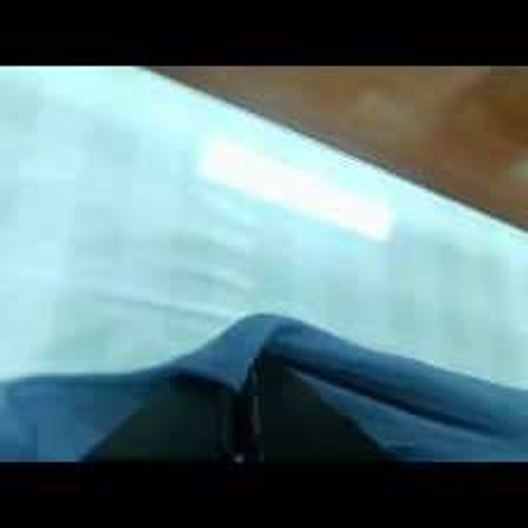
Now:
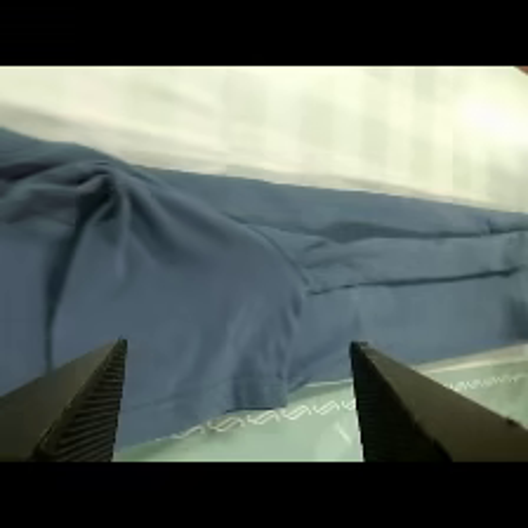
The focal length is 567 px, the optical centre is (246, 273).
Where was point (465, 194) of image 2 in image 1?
[508, 366]
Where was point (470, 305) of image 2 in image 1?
out of view
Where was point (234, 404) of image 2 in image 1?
out of view
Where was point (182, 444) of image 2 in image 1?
out of view
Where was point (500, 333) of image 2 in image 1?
out of view
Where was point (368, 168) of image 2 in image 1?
[401, 340]
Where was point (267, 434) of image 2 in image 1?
out of view
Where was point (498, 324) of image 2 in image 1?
out of view
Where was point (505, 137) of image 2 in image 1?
out of view
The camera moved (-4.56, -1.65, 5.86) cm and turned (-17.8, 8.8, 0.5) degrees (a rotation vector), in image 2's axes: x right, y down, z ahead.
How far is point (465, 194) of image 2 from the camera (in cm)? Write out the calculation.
In image 1: (508, 366)
Lens distortion: small
With the camera's turn undone = (508, 366) rotated by (17.8, -8.8, -0.5) degrees = (408, 186)
Parallax in x = 408 - 465 = -57 px
Pixels from centre = 408 - 246 = 162 px
Depth = (focal length * move right - pixels from centre * move ahead) / parallax = (567 * (-4.56) - 162 * 5.86) / (-57) = (-2585.52 - 949.32) / (-57) = -3534.84 / (-57) = 62.0 cm
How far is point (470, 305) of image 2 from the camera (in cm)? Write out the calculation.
In image 1: out of view, so can't triangulate
Depth by eye: about 61.6 cm
